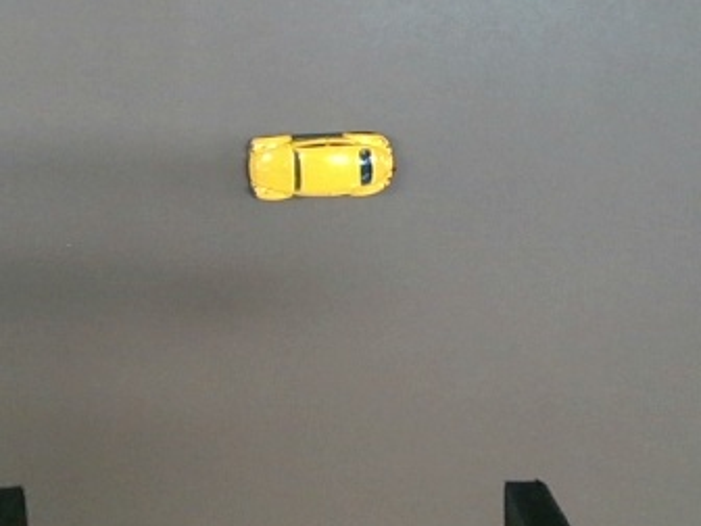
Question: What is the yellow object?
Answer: It's a toy car with a rounded, Beetle-like shape.

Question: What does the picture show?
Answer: A small yellow toy car sits on a plain grey surface, seen from above, with dark gripper tips at the bottom edge.

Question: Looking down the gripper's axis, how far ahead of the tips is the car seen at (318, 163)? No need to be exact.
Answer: Still 42 cm.

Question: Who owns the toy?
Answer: I can't tell from the photo who owns it.

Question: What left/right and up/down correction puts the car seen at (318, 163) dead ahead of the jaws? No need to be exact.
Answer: Shift 1 cm right and 4 cm up.

